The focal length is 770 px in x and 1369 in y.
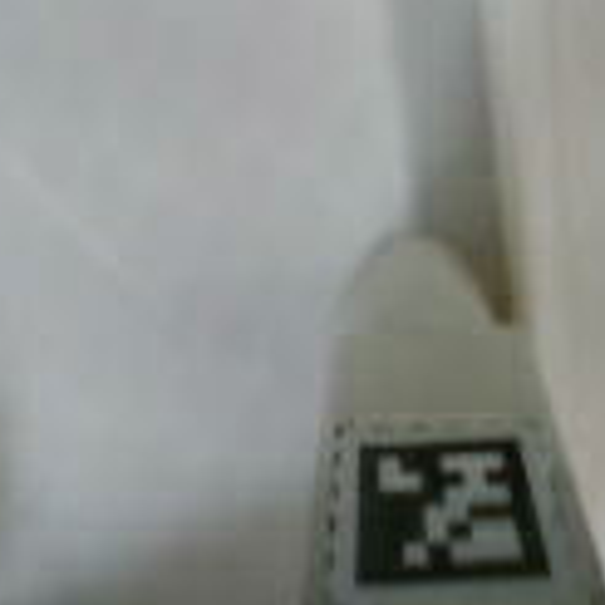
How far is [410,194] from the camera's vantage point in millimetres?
139

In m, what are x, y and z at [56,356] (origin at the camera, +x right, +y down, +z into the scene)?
(-0.044, 0.006, 0.147)

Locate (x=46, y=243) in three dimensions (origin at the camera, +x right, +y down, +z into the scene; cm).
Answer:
(-4.4, -0.6, 14.4)

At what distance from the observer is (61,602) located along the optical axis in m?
0.15

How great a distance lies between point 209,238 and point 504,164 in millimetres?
53

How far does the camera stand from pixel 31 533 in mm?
153

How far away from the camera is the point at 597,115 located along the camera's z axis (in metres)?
0.11

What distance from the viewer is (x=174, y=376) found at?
5.78 inches

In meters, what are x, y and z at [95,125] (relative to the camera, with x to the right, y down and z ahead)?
(-0.035, -0.017, 0.140)

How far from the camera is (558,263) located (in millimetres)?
114

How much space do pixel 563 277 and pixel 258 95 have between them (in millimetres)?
55

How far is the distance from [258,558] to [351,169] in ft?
0.15

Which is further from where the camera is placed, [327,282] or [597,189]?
[327,282]

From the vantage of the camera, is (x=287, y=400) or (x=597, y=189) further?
(x=287, y=400)

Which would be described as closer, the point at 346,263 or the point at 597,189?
the point at 597,189

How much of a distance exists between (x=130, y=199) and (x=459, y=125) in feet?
0.19

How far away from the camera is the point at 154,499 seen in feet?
0.49

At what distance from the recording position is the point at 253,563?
152mm

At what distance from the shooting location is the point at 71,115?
14.0cm
